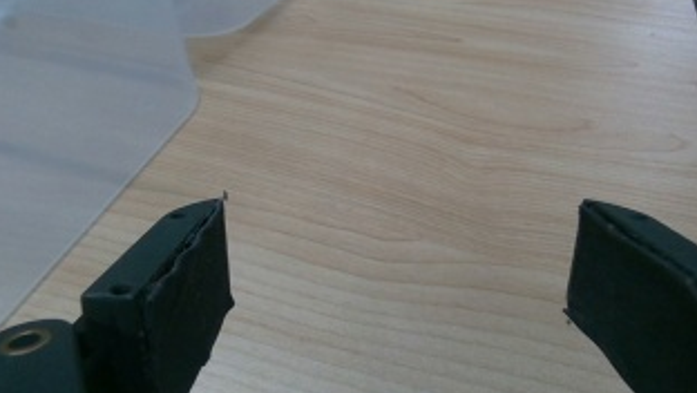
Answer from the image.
(1) For the log: distance between the box at (7, 130) and the spot at (79, 269)?
1) 48.6 cm
2) 11.7 cm
3) 23.8 cm
4) 5.7 cm
Solution: 4) 5.7 cm
(2) What is the true 3D distance from the spot at (640, 59) to the spot at (161, 193)?
1) 26.5 cm
2) 13.7 cm
Solution: 1) 26.5 cm
(3) Find the difference in distance from the camera, the spot at (365, 295) versus the spot at (153, 266).
1) 10.4 cm
2) 19.0 cm
Solution: 1) 10.4 cm
